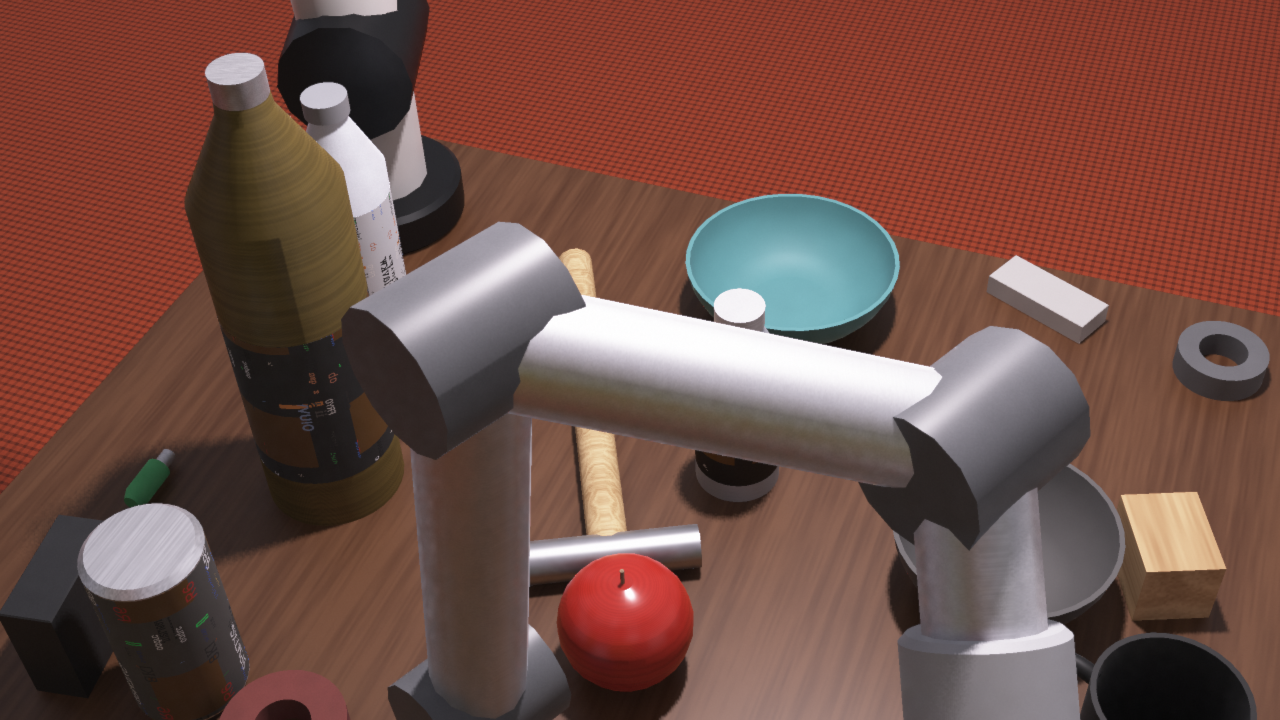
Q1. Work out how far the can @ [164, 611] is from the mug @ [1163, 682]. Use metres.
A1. around 0.527 metres

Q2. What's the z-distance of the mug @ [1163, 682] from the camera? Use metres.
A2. around 0.815 metres

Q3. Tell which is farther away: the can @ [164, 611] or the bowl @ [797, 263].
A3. the bowl

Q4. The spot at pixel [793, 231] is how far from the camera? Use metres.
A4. around 1.139 metres

